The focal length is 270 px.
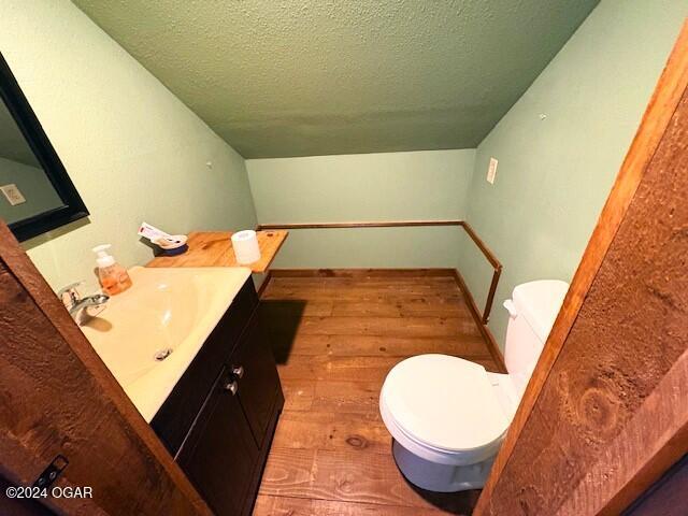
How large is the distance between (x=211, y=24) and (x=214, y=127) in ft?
2.49

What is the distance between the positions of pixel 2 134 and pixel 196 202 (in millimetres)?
795

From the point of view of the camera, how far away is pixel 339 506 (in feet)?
3.51

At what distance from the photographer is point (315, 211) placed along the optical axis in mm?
2260

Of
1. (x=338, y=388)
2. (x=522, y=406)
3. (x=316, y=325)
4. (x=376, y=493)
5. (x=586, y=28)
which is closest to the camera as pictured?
(x=522, y=406)

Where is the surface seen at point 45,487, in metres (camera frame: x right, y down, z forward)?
(-0.35, 0.27, 0.31)

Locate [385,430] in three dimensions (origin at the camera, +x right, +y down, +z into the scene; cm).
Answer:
(20, 85, 131)

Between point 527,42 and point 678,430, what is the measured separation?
127cm

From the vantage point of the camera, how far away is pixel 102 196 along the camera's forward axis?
992 mm

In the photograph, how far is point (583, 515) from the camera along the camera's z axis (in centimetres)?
37

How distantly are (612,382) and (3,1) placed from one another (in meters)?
1.57

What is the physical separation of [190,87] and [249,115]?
0.98 feet

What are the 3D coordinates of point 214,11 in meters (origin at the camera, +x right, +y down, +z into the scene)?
(-0.44, -0.84, 0.90)

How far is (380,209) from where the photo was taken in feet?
7.18

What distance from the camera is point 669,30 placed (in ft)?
2.13

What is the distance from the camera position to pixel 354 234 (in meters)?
2.34

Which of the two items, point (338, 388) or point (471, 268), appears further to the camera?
point (471, 268)

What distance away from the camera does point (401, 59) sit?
3.58 feet

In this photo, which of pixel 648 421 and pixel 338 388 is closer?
pixel 648 421

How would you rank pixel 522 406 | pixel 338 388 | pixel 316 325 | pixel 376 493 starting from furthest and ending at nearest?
pixel 316 325 → pixel 338 388 → pixel 376 493 → pixel 522 406

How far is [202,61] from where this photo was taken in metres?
1.12

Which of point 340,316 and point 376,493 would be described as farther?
point 340,316

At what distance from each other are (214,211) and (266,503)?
5.01 ft
